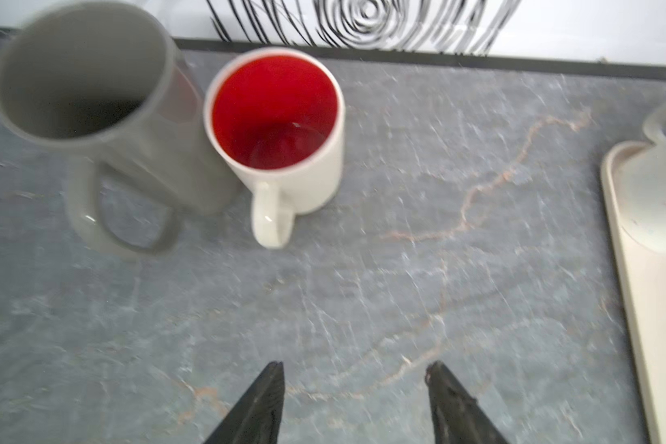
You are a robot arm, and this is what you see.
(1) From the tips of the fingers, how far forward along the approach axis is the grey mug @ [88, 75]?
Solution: The grey mug @ [88, 75] lies ahead of the gripper tips, along the gripper axis, by 11.5 centimetres.
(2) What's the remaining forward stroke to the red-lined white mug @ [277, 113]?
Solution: In the gripper's forward direction, the gap from the tips to the red-lined white mug @ [277, 113] measures 17.9 centimetres.
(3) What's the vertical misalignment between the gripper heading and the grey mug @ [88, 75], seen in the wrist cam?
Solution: To bring the jaws onto the grey mug @ [88, 75] vertically in the wrist view, the gripper should travel 8.6 centimetres up.
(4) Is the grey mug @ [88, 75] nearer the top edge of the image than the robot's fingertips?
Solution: Yes.
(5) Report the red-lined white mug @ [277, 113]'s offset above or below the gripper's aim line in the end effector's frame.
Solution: In the gripper frame, the red-lined white mug @ [277, 113]'s up/down displacement from the approach line is 5.9 centimetres up.
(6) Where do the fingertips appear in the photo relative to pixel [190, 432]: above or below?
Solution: The fingertips appear above pixel [190, 432] in the photo.
